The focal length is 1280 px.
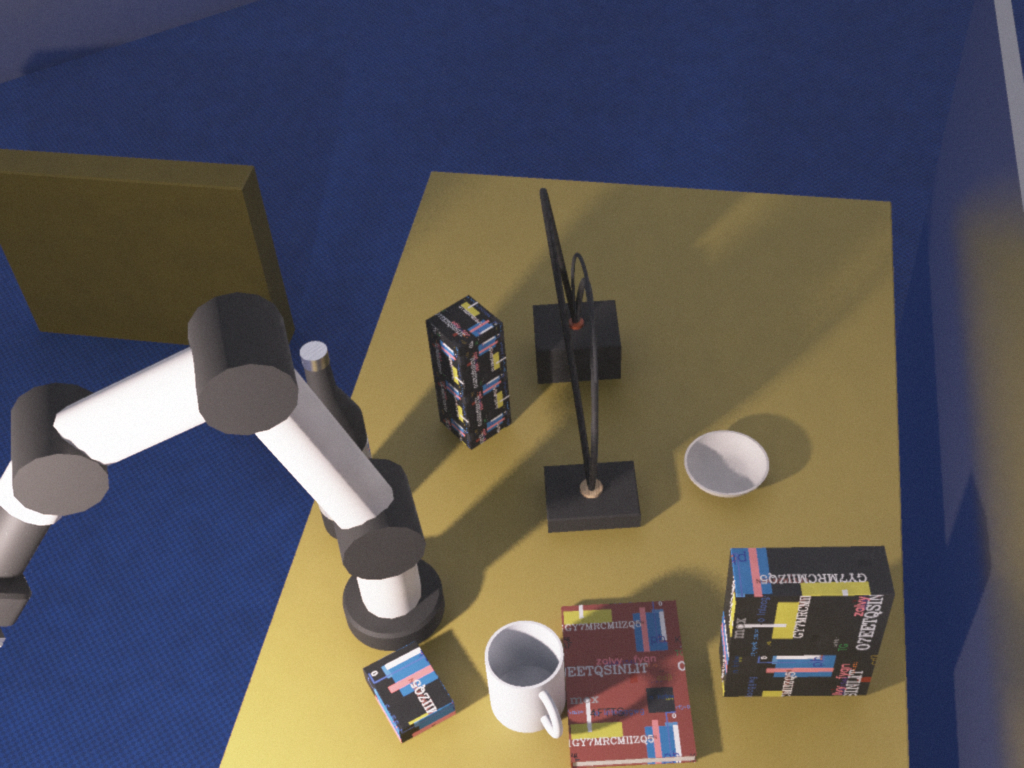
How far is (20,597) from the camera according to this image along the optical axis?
130.1 cm

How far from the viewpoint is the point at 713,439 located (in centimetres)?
165.5

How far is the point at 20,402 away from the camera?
127.3cm

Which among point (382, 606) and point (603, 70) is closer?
point (382, 606)

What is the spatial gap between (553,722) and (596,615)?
0.178 meters

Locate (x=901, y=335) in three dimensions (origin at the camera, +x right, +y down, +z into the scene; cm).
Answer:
(65.4, -8.1, 215.3)

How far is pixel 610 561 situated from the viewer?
1.555 meters

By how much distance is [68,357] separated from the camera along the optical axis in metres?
3.112

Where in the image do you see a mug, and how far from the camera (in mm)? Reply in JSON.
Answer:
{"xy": [526, 666], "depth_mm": 1459}

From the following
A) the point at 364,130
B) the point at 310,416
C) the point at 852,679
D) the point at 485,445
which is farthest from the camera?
the point at 364,130

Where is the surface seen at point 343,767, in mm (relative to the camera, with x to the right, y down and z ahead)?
(-183, 416, 1391)

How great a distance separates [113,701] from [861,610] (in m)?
1.658

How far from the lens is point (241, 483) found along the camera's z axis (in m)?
2.810

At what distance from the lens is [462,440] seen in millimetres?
1696

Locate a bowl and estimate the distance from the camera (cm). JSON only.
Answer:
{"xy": [726, 463], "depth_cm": 164.4}

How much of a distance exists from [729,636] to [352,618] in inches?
17.04

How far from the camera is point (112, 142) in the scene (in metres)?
3.713

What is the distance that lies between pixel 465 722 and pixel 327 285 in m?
1.966
